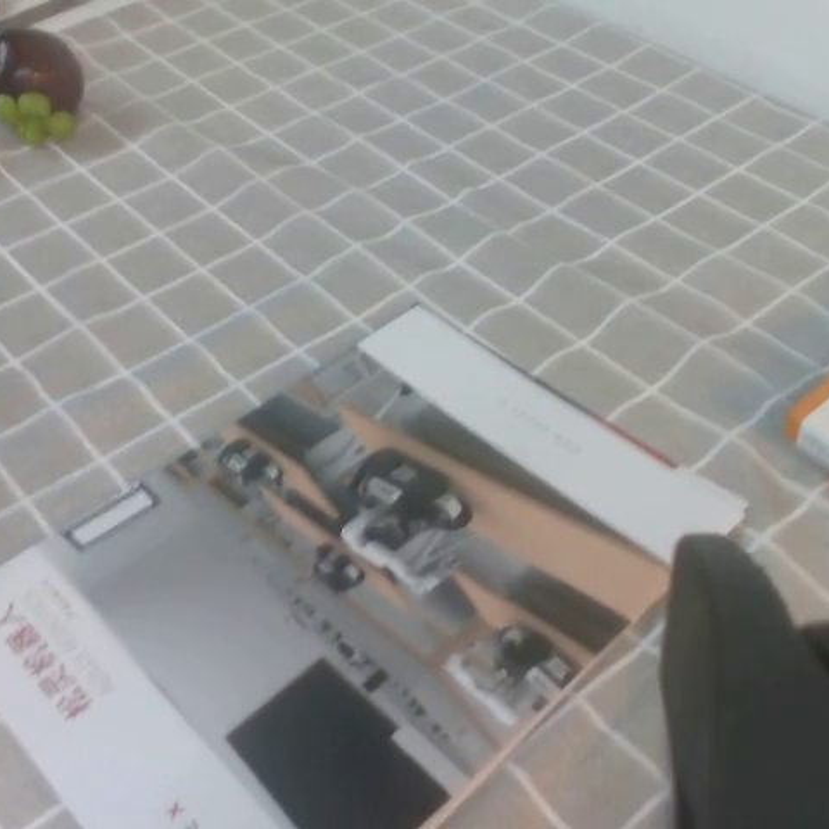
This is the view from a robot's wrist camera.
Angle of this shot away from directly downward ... 45 degrees
